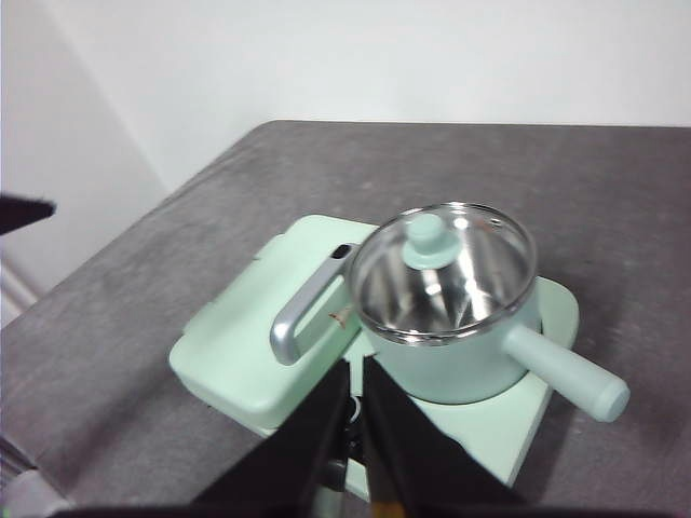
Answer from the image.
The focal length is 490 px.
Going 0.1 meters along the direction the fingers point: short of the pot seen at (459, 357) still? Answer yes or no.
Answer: Yes
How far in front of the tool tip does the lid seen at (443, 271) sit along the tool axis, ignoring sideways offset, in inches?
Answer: 10.1 inches
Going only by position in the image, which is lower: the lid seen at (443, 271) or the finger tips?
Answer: The finger tips
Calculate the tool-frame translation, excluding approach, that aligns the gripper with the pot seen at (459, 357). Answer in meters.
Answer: Right by 0.078 meters, down by 0.129 meters
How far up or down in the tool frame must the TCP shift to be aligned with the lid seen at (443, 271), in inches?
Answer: Down by 3.2 inches
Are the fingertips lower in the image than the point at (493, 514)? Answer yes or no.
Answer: No
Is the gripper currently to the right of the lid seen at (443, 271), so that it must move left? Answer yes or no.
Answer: No
